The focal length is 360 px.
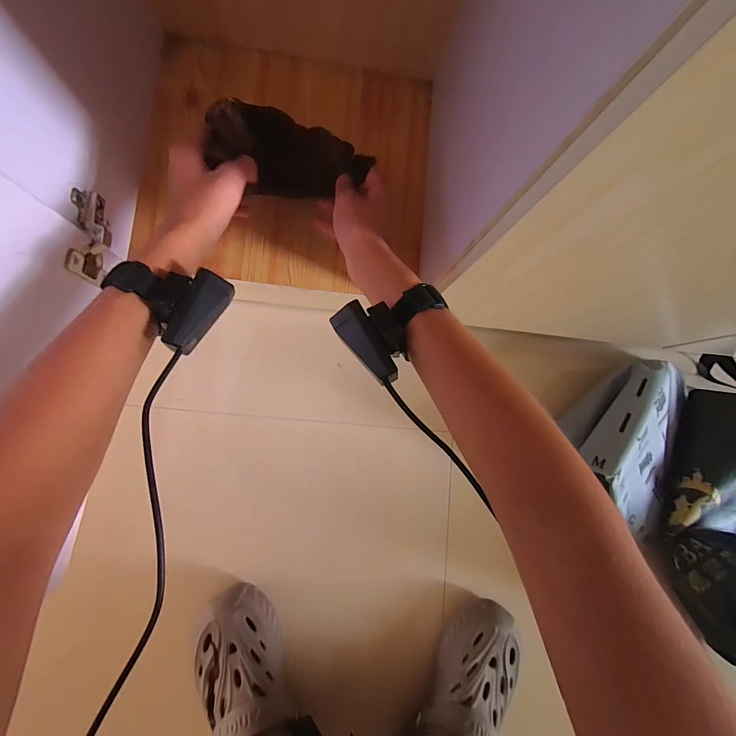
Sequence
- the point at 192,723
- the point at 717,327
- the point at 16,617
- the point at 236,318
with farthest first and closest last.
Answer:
the point at 236,318 → the point at 717,327 → the point at 192,723 → the point at 16,617

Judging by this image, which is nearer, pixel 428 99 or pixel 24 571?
pixel 24 571

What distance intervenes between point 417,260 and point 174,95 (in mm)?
385

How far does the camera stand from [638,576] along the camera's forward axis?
177mm

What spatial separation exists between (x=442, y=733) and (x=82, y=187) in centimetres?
75.0

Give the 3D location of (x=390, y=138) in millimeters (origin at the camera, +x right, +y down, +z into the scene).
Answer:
(32, -324, 506)

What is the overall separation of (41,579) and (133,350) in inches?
6.00

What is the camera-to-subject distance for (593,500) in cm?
19.4

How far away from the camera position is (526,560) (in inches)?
8.24

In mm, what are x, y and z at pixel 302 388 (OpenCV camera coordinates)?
(-171, 54, 928)

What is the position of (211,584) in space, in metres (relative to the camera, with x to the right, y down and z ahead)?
(-0.236, 0.326, 0.538)

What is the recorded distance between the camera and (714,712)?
14.4cm

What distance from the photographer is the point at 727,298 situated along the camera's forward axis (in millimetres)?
593

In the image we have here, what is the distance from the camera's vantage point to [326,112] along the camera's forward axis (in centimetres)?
49.9

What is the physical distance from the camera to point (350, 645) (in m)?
0.56

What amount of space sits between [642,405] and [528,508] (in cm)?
39.9

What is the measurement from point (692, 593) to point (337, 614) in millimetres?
515

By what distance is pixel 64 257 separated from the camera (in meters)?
0.33

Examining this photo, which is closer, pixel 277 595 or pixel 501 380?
pixel 501 380

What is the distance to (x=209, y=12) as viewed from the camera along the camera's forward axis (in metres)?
0.45

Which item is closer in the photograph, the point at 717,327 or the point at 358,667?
the point at 358,667

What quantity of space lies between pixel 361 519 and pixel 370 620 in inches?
5.88

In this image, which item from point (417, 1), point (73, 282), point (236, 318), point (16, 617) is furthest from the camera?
point (236, 318)
